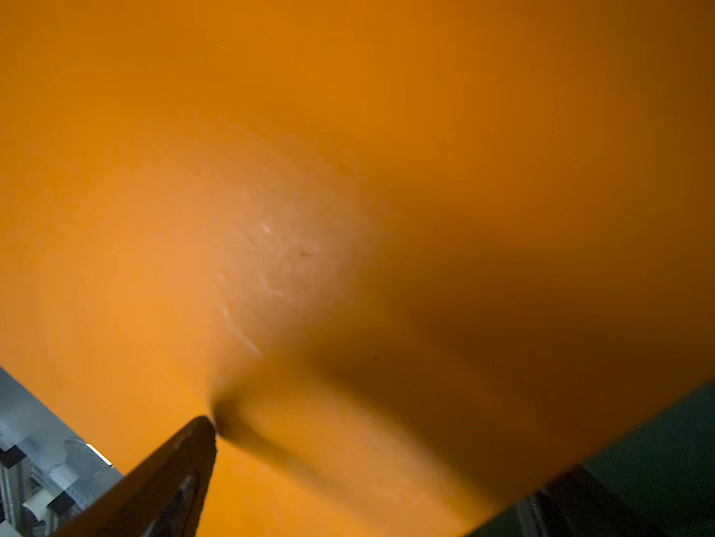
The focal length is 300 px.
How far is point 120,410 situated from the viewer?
0.388 ft

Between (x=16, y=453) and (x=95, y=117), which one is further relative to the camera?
(x=16, y=453)

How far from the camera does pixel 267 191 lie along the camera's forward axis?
0.204ft

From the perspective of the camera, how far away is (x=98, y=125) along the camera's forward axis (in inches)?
2.68

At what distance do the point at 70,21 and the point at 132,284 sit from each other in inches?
2.28

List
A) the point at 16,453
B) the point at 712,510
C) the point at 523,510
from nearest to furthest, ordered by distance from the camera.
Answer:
the point at 523,510, the point at 712,510, the point at 16,453

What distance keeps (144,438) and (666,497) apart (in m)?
0.276

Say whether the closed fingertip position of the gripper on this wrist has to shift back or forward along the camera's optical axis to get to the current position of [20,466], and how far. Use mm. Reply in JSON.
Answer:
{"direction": "forward", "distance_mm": 465}

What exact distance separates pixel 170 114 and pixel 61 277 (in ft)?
0.246

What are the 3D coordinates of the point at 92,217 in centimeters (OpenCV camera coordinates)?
(-7.1, -1.3, 8.1)

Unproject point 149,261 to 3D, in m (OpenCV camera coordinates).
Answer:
(-0.056, -0.002, 0.082)

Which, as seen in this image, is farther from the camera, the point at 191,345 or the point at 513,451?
the point at 191,345

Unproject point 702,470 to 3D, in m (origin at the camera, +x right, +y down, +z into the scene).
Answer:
(0.188, 0.102, 0.162)

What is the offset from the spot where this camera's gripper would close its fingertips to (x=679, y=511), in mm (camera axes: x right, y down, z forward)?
(184, 82, 77)

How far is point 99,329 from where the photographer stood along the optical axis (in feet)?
0.338

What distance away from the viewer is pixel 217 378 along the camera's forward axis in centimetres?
9.5

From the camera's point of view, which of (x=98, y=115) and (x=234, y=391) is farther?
(x=234, y=391)

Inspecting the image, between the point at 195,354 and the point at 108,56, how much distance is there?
0.072 meters

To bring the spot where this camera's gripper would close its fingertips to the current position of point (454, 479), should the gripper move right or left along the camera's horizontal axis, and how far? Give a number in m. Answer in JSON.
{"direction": "right", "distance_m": 0.023}

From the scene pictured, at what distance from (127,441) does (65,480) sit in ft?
2.047

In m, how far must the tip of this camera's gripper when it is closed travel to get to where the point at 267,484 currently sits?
0.040

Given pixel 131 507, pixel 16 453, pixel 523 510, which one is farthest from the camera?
pixel 16 453

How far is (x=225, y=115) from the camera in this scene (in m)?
0.056

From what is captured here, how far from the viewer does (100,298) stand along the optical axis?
0.096m

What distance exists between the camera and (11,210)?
0.092 meters

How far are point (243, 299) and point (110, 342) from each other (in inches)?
2.43

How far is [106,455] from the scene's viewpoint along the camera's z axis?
135 millimetres
